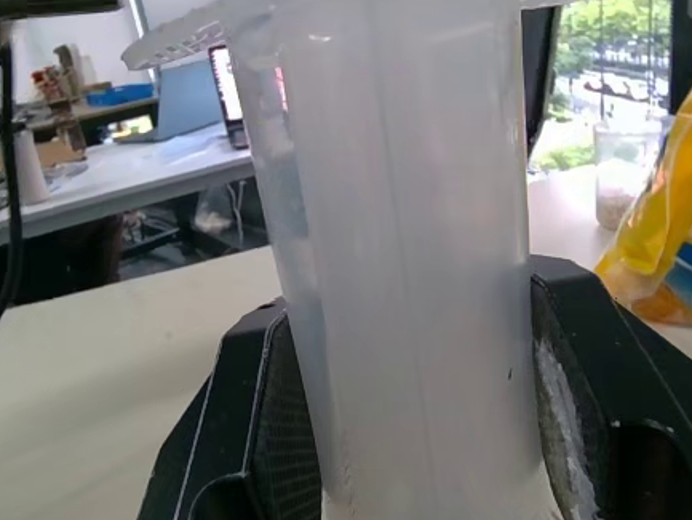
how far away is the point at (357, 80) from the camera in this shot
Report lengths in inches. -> Approx. 2.8 in
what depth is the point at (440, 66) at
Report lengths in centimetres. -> Approx. 7.2 cm
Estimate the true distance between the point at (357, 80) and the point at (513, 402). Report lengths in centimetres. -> Approx. 4.6 cm
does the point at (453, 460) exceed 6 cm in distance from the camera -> Yes
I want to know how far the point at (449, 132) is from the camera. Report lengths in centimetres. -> Approx. 7.3 cm
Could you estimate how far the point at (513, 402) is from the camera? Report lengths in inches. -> Approx. 3.3 in
